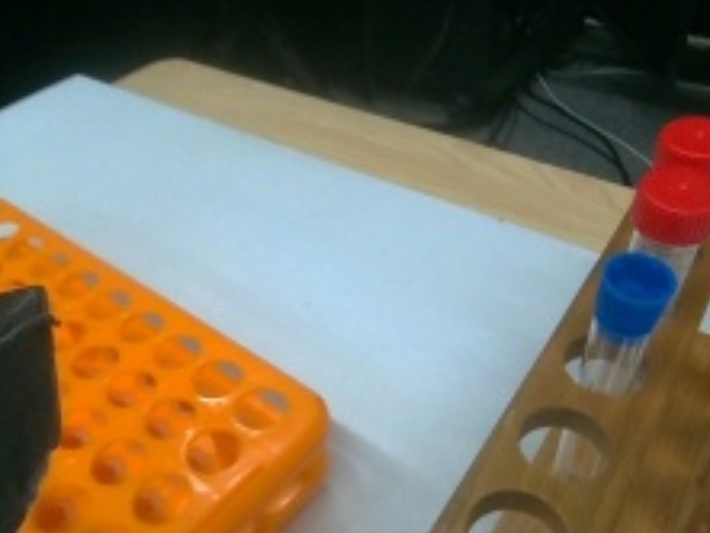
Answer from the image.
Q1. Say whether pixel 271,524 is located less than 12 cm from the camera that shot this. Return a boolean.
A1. False

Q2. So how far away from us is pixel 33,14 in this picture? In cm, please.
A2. 114.5 cm

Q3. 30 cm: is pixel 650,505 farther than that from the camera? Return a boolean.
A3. False

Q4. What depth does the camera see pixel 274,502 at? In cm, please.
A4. 23.4 cm

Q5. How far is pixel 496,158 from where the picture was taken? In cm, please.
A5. 47.9 cm

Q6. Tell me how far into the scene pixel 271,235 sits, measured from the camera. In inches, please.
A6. 15.4 in

